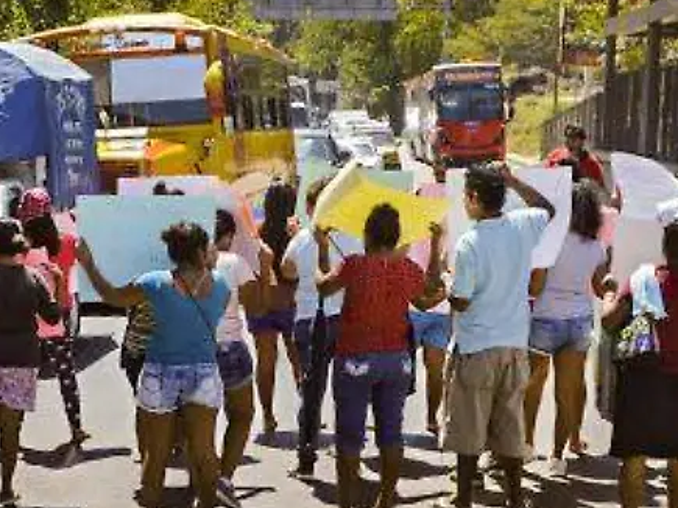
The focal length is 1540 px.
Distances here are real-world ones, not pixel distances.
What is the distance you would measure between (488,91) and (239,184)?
127 ft

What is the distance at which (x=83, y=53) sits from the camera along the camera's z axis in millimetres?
22799

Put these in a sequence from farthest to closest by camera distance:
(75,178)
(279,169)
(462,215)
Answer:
(279,169), (75,178), (462,215)

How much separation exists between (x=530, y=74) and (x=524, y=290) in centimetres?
6323

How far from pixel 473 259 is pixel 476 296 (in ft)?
0.71

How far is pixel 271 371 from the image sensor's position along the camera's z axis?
10.1 meters

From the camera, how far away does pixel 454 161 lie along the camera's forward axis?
156ft

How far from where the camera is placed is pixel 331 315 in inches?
360

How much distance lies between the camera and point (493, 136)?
4871 centimetres

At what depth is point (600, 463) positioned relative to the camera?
9847 millimetres

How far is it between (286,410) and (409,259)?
4.18m

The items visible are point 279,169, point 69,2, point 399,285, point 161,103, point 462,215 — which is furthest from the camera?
point 69,2

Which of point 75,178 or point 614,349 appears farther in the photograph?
point 75,178

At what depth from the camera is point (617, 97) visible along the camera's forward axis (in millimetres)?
49086

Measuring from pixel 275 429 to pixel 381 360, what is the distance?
2977 millimetres

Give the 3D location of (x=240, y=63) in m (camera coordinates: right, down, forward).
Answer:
(-1.63, -3.15, 25.43)

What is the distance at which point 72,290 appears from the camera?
11342mm

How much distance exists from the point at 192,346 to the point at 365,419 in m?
1.01

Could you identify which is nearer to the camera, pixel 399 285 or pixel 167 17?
pixel 399 285

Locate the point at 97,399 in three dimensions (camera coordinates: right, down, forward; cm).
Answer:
(-193, 116, 1218)

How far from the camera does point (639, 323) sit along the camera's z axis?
7825 millimetres

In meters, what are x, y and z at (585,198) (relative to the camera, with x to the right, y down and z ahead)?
(1.43, -0.32, 9.11)

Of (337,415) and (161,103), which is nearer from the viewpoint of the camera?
(337,415)
